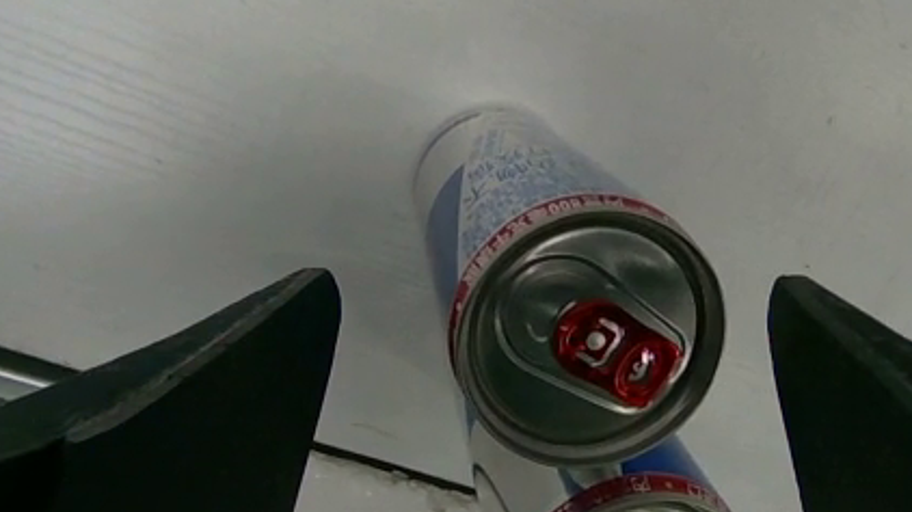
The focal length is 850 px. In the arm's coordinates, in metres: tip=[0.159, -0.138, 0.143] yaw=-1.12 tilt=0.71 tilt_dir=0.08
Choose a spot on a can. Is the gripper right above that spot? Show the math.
Can: pixel (580, 299)
Where the gripper would land: (552, 290)
Error right in the image ≈ 0.004 m
Error up in the image ≈ -0.001 m
Image right, in the arm's axes = (cos(yaw), sin(yaw)) = (cos(-1.12), sin(-1.12)) = (0.436, -0.900)
Image up, in the arm's axes = (-sin(yaw), cos(yaw)) = (0.900, 0.436)
Move = error right × image right + error up × image up = 0.004 × (0.436, -0.900) + (-0.001) × (0.900, 0.436) = (0.001, -0.004) m
Target = tip + move = (0.159, -0.138) + (0.001, -0.004) = (0.160, -0.142) m
Distance to move = √(0.001² + (-0.004)²) = 0.004 m
Lined up (within 0.02 m)? 0.004 < 0.02, so yes
